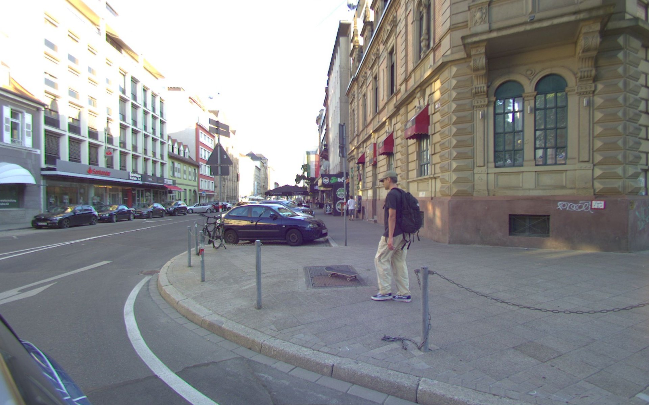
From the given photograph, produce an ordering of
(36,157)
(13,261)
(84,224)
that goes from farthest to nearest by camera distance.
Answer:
(36,157), (84,224), (13,261)

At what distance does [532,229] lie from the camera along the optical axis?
862cm

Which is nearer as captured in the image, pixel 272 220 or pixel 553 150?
pixel 553 150

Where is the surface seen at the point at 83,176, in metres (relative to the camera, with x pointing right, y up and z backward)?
(-19.50, 2.00, -27.83)

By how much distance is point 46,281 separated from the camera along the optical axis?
273 inches

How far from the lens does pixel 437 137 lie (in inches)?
418

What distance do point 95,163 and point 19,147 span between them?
30.5ft

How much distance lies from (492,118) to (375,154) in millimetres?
9849

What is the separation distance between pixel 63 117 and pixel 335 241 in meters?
27.8

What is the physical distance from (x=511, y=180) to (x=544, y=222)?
4.98 ft

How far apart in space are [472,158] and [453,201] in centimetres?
124

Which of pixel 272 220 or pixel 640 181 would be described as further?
pixel 272 220

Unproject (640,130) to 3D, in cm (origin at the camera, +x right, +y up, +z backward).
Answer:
(726, 157, -764)

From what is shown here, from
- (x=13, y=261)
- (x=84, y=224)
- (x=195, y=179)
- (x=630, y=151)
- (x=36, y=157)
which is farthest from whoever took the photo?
(x=195, y=179)

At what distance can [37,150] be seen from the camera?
79.9 feet

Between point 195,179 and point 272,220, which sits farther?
point 195,179

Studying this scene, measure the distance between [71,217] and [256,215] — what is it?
15.7 metres

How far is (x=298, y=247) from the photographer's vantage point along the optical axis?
33.7 ft

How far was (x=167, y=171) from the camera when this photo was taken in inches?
1928

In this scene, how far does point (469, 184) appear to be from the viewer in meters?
9.20

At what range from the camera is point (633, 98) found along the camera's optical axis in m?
7.55

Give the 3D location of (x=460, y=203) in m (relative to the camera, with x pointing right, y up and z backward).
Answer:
(3.88, -0.06, -9.31)

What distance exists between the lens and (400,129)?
13.8 m
